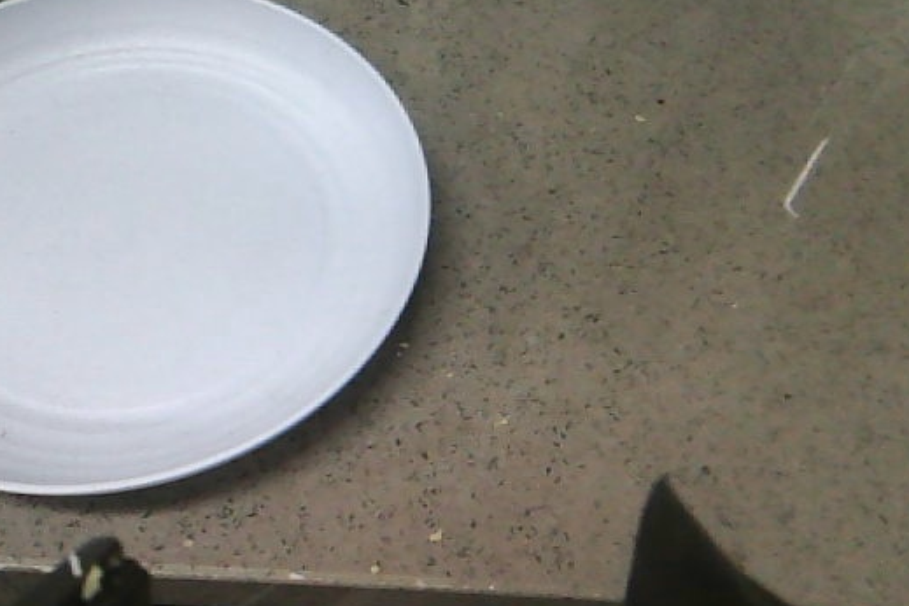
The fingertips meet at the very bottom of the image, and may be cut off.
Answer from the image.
How far is the plate located at (x=119, y=216) beyond where the jaws currently end, along the gripper axis?
a. 25.6 inches
b. 13.0 inches
c. 18.3 inches
d. 9.3 inches
Answer: d
What left-right shift would put the TCP in line with the plate located at (x=119, y=216)?
a. 4.0 inches right
b. 4.0 inches left
Answer: b
